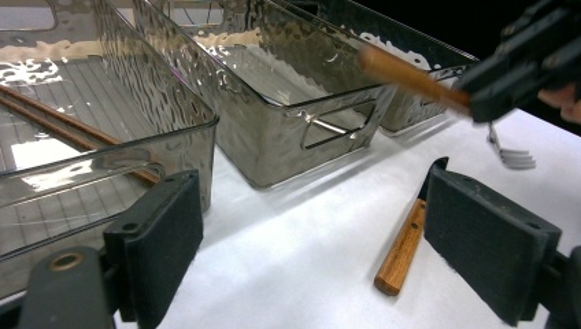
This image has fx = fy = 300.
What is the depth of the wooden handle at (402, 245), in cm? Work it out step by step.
Physical size ~ 1.4 cm
Opposite edges: (395, 242), (414, 252)
Size in pixels = sqrt((414 - 395)**2 + (252 - 242)**2) = 21 px
Distance = focal length * physical size / size in pixels = 300 * 1.4 / 21 = 20.0 cm
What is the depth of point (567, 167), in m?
0.371
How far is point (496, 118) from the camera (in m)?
0.186
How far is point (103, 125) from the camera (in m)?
0.250
